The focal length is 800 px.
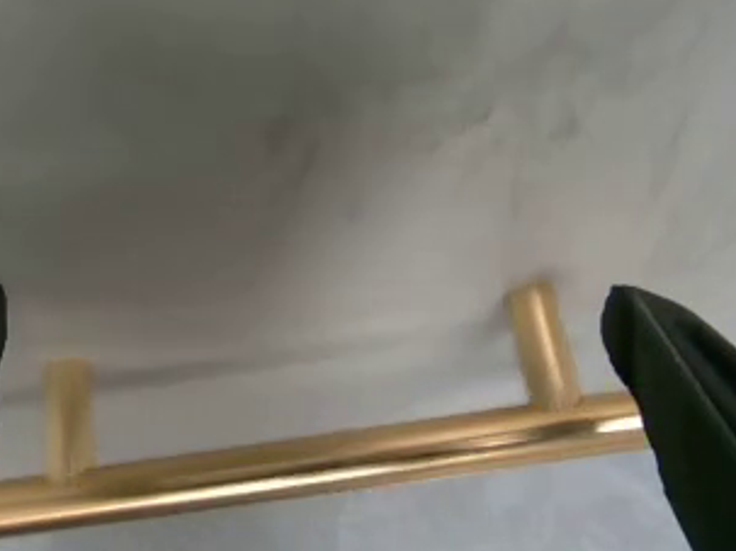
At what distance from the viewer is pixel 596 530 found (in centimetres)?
57.8

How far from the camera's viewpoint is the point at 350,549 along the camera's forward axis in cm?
55.9

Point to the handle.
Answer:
[304, 469]

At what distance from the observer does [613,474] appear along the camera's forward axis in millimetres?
592

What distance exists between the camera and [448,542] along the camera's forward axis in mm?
570
